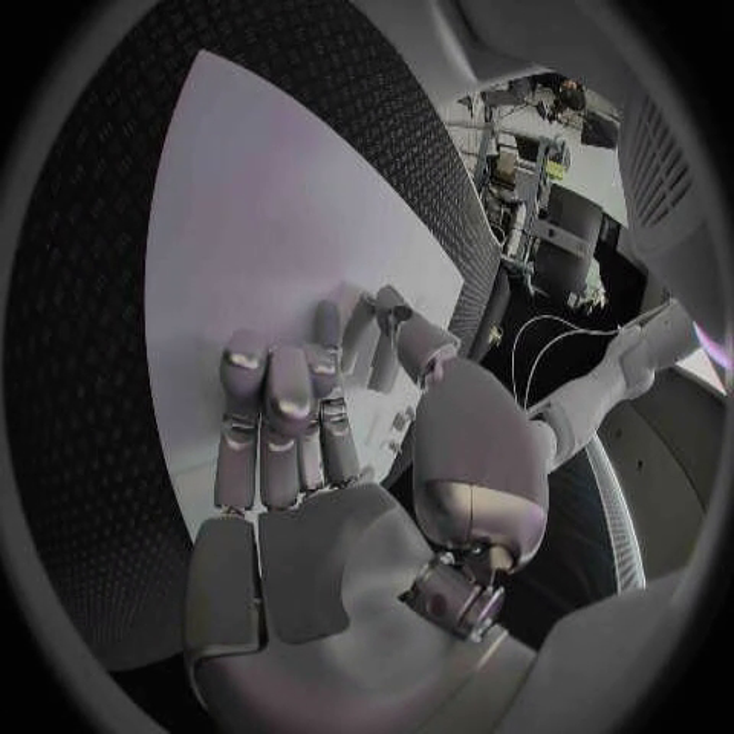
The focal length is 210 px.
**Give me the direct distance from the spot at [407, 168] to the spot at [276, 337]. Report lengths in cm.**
14.4 cm

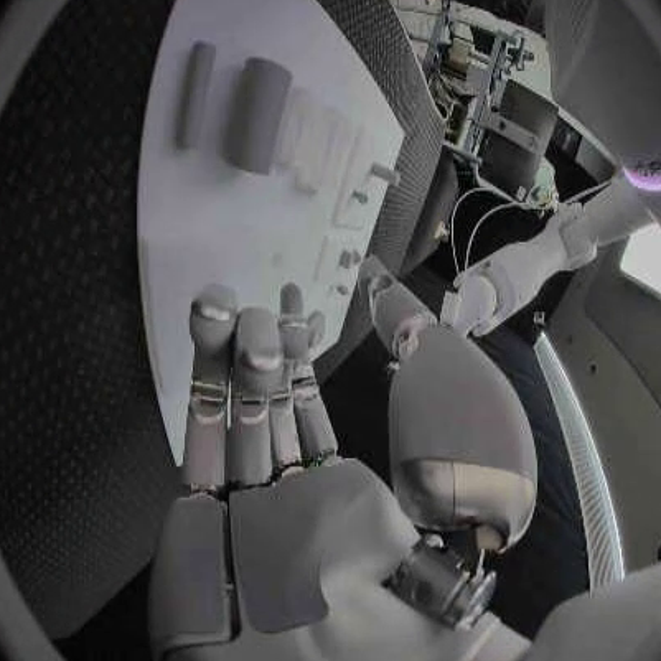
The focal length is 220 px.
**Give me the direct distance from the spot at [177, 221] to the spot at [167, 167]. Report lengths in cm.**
3.0 cm

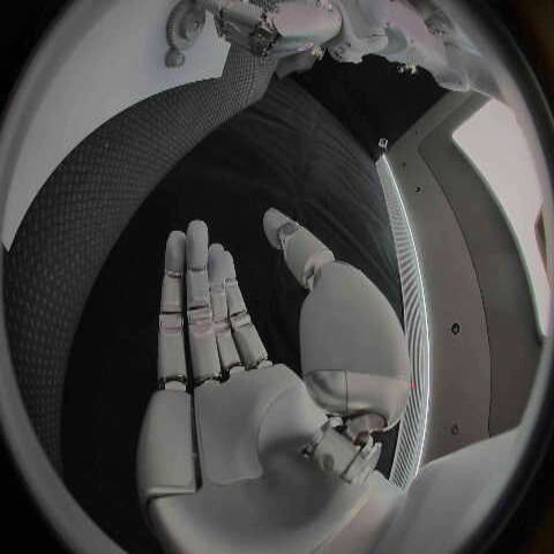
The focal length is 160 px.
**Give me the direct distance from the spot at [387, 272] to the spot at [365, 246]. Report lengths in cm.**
43.5 cm

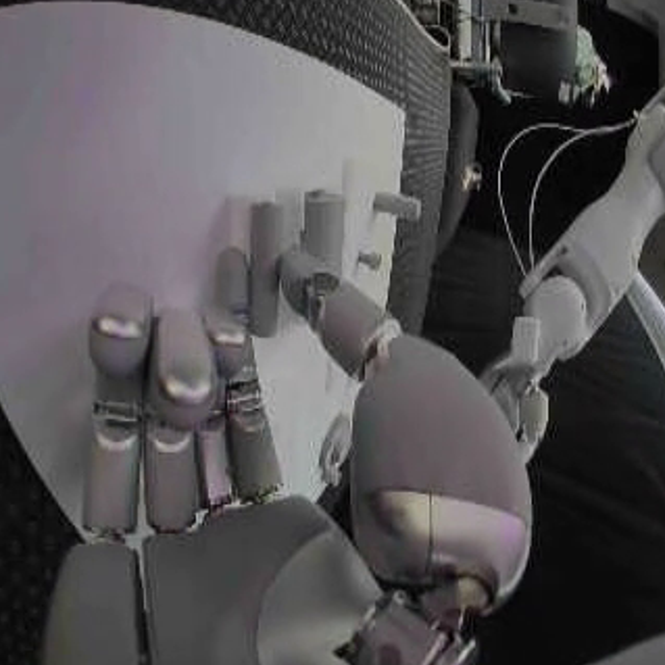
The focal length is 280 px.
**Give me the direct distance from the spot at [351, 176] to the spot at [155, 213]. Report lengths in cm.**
16.2 cm

